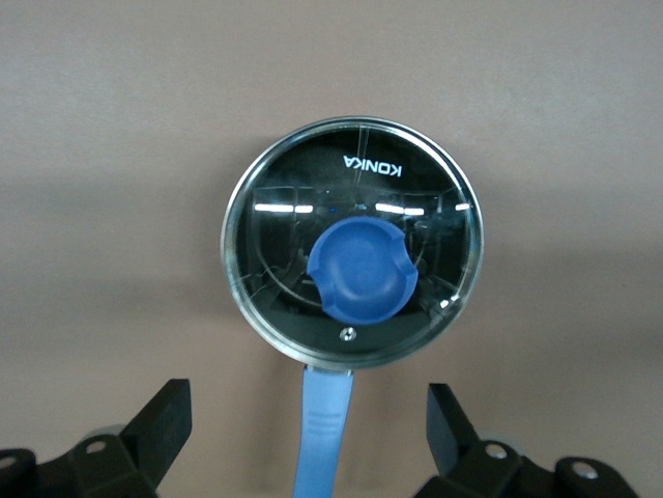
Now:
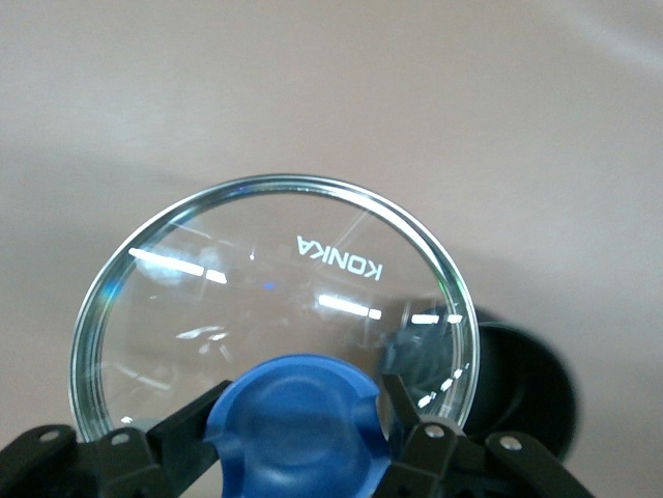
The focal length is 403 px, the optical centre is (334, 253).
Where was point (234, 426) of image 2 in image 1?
on the gripper
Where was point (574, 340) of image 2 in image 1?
[482, 150]
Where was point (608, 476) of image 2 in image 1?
[555, 303]
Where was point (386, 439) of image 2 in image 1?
on the gripper
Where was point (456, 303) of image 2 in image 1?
moved
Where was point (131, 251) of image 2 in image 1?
moved
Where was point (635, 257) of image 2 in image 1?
[537, 22]
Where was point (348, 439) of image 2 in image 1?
moved
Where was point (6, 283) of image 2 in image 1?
out of view
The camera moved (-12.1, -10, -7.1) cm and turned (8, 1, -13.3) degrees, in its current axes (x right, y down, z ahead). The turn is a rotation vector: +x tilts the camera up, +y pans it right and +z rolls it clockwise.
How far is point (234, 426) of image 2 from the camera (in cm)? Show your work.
Match in image 1: it moves with the camera, so can't triangulate
Depth: about 13.2 cm
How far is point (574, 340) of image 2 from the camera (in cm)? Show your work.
Match in image 1: (482, 150)
Lens distortion: small
Without the rotation = (482, 150) rotated by (-8, -1, 13.3) degrees = (484, 243)
Shift in y = 243 - 340 = -97 px
Pixels from centre = 243 - 253 = -10 px
Depth = (focal length * move down - pixels from centre * move ahead) / shift = (403 * (-10) - (-10) * (-7.1)) / (-97) = (-4030 - 71) / (-97) = -4101 / (-97) = 42.3 cm
